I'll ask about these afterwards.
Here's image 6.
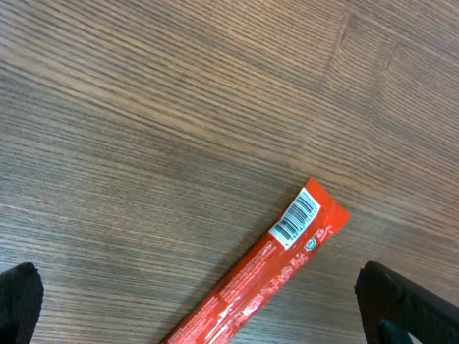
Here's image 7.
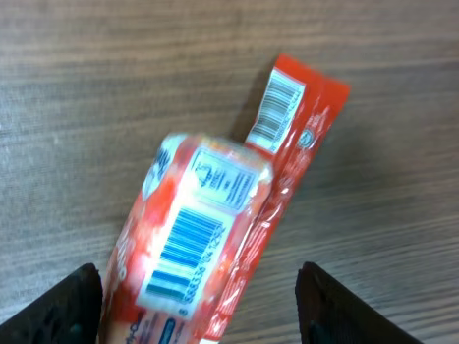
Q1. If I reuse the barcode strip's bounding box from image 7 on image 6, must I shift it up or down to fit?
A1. down

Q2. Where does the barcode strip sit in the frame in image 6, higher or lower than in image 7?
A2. lower

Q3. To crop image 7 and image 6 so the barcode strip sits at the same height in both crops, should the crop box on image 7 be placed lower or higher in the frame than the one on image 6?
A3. higher

